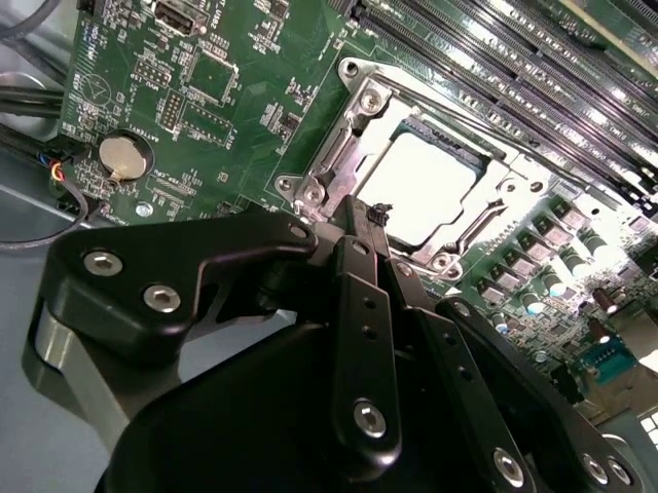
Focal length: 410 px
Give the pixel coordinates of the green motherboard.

column 215, row 92

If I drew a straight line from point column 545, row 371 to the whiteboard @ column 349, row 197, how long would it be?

No whiteboard visible.

